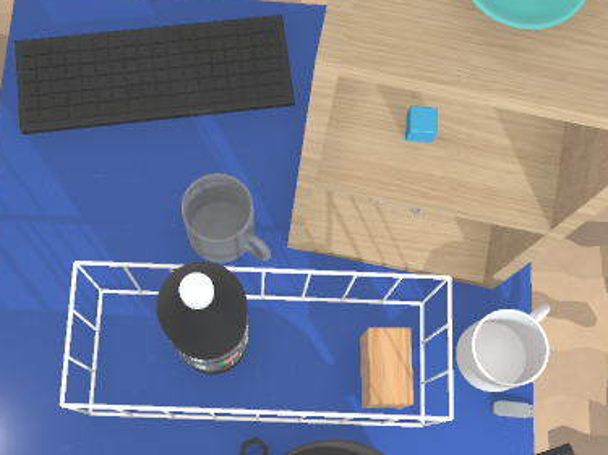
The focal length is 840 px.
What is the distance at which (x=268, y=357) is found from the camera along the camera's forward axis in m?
1.038

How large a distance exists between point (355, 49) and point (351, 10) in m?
0.029

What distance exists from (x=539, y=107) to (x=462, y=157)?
252 mm

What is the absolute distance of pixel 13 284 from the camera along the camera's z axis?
3.427ft

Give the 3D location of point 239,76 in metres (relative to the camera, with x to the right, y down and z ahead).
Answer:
(-0.086, -0.199, 1.119)

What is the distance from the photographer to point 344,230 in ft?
3.509

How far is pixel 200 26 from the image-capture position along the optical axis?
113.9cm

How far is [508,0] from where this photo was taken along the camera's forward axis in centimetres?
59.5

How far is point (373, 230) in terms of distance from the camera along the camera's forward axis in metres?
1.072

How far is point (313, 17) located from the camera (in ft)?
3.830

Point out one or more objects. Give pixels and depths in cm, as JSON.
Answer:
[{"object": "bottle", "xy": [205, 316], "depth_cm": 76.8}, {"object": "block", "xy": [386, 368], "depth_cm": 96.4}]

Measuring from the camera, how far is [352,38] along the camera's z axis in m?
0.585

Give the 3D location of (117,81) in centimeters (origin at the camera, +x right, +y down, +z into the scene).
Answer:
(-24.4, -19.1, 110.7)
